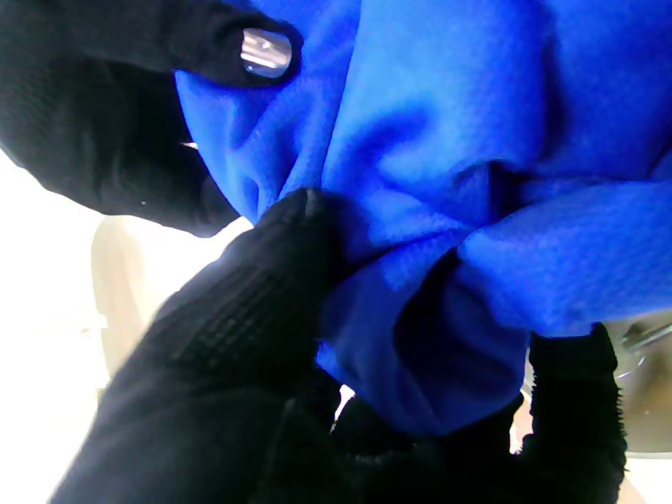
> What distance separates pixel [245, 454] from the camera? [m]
0.051 metres
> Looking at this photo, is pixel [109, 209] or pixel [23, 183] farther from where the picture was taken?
pixel [23, 183]
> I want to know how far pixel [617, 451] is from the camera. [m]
0.102 metres
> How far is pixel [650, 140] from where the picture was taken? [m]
0.075 metres
